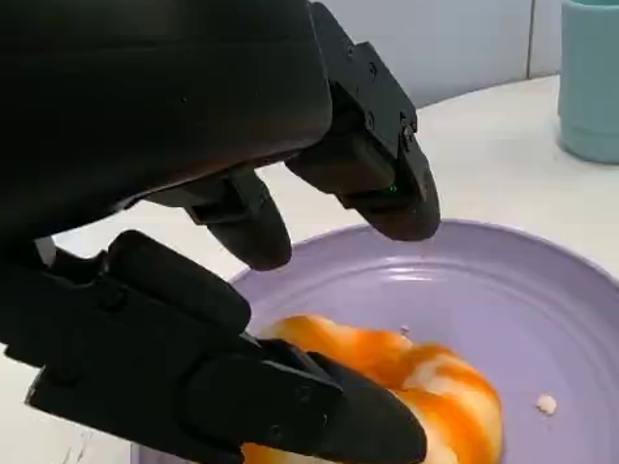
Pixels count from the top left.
<question>Tell me if the point at column 550, row 287 is farther away than the point at column 607, row 360.</question>
<answer>yep</answer>
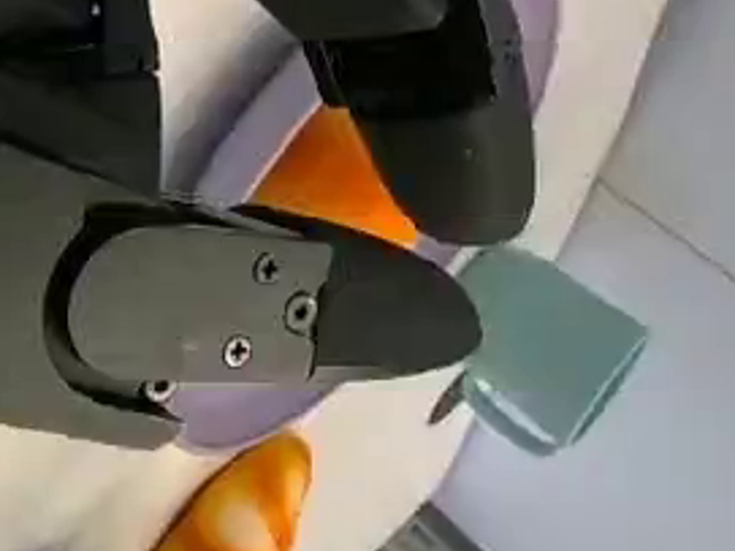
<question>Tell me if the point at column 665, row 329 is farther away than the mug at column 549, row 348.</question>
<answer>yep</answer>
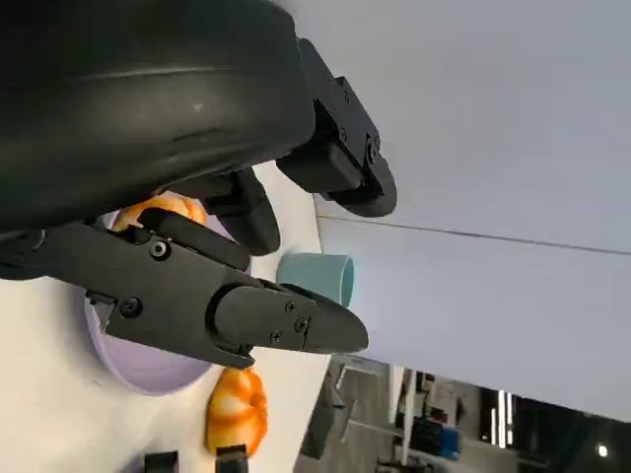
<question>Tell me if the mug at column 316, row 278 is farther away than the point at column 286, row 428.</question>
<answer>nope</answer>
